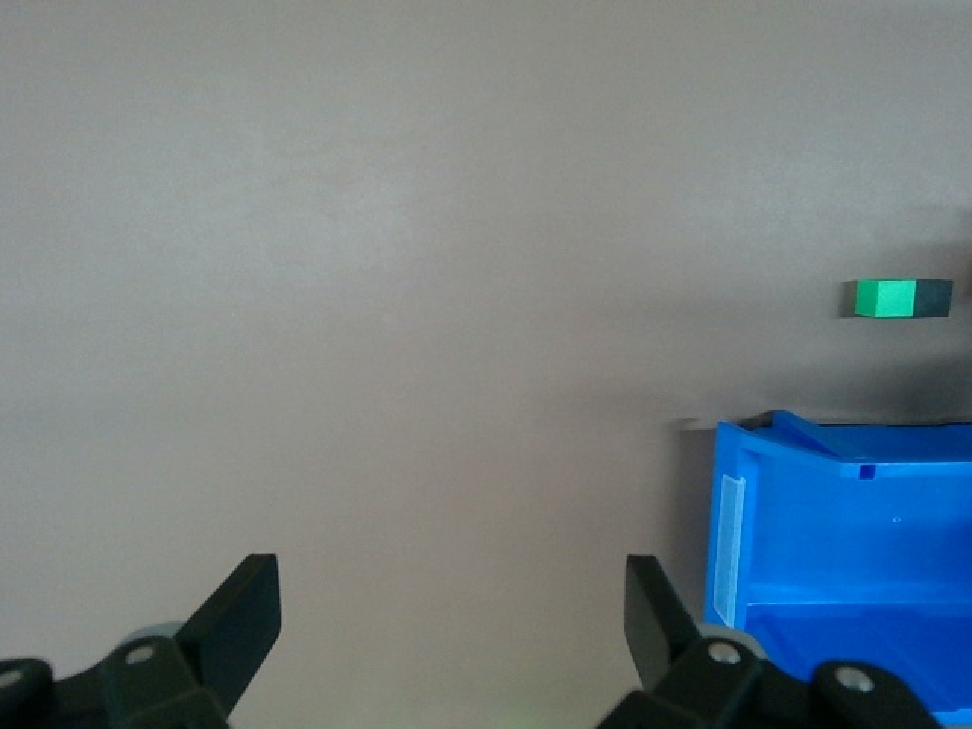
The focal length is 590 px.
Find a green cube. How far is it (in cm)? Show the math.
Pixel: (883, 299)
Endpoints: (886, 280), (886, 318)
Size in pixels = 318 - 280 = 38 px
Real size ≈ 3.6 cm
Distance = focal length × real size / size in pixels = 590 × 3.6 / 38 = 55.9 cm
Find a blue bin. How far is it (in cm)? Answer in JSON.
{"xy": [842, 539], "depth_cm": 62.6}
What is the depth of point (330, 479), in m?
0.63
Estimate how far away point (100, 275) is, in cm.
59.8
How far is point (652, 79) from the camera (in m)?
0.55
